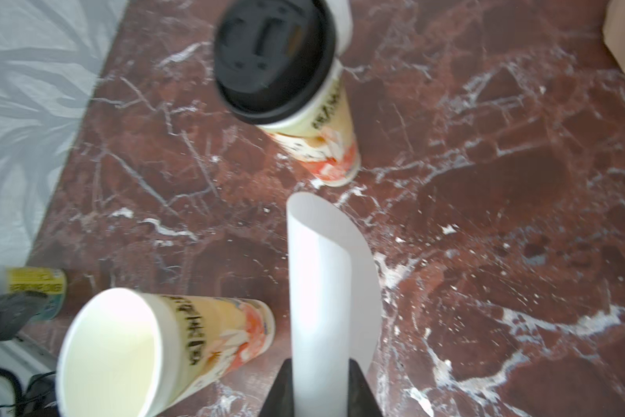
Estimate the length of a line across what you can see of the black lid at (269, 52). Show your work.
True span ~ 7.9 cm
Edge pixels: (214, 52), (333, 52)
Apparent span = 333 - 214 = 119 px
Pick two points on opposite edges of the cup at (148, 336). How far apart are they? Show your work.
True span ~ 8.4 cm
Edge pixels: (117, 288), (186, 396)
Apparent span = sqrt((186 - 117)**2 + (396 - 288)**2) = 128 px
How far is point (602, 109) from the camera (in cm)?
25.4
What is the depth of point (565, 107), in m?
0.265
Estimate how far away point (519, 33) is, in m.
0.294
